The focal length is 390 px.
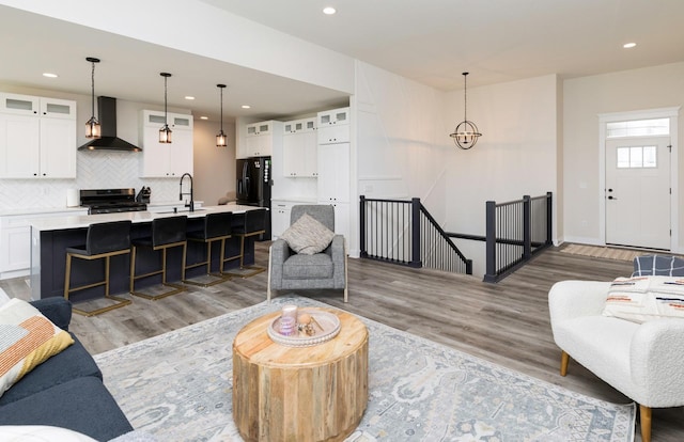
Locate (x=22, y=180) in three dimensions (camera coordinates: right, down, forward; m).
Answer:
(-4.94, -0.62, 5.97)

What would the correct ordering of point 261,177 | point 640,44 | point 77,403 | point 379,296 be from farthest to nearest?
point 261,177 > point 640,44 > point 379,296 > point 77,403

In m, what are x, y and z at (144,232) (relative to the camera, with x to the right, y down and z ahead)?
(-2.52, 0.14, 4.93)

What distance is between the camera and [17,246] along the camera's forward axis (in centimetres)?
546

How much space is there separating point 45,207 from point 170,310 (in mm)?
3787

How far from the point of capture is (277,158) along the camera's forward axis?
8242 mm

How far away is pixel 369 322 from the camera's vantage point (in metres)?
3.62

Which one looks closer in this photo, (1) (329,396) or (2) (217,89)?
(1) (329,396)

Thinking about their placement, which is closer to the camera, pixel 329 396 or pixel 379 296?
pixel 329 396

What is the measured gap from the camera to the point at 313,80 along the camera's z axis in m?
5.65

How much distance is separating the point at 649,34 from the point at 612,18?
99cm

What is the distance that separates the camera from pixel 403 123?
7418 millimetres

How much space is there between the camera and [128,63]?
4.72 metres

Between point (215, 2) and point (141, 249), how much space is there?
303 centimetres

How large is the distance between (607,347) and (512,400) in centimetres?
62

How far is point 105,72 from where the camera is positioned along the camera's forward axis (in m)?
5.13

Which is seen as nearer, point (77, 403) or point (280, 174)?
point (77, 403)

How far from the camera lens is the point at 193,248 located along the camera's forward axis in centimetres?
538

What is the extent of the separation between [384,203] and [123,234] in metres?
4.15

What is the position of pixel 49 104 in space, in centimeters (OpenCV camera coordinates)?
(-448, -180, 592)

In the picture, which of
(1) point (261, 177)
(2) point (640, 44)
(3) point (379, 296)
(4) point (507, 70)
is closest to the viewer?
(3) point (379, 296)

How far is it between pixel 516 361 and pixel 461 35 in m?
4.28

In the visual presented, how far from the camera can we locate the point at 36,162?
19.3ft
